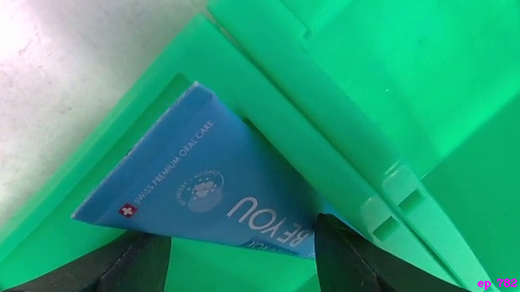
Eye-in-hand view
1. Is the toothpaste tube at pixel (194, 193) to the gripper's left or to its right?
left
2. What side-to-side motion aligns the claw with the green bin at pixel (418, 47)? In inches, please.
right: 3.0
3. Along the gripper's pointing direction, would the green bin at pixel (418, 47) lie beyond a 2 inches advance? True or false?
true
